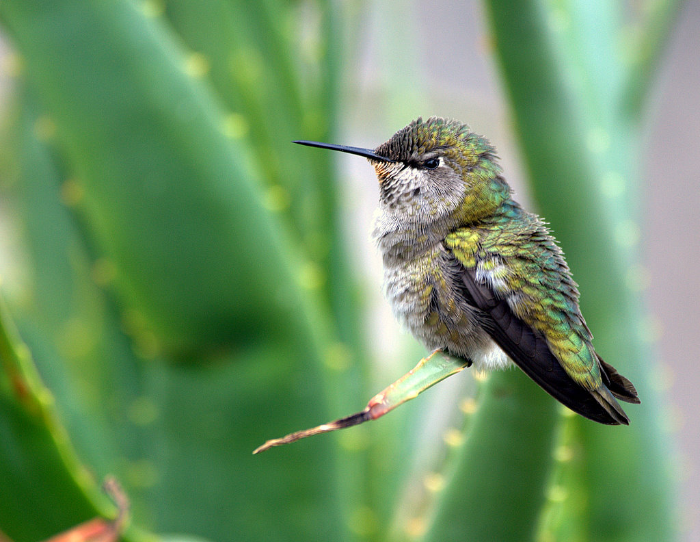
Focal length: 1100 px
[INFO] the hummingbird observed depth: 232 mm
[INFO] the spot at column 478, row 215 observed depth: 235 mm
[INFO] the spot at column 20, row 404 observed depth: 315 mm
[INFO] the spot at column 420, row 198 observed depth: 232 mm
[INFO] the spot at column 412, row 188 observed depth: 229 mm
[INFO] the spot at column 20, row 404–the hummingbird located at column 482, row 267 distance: 154 mm
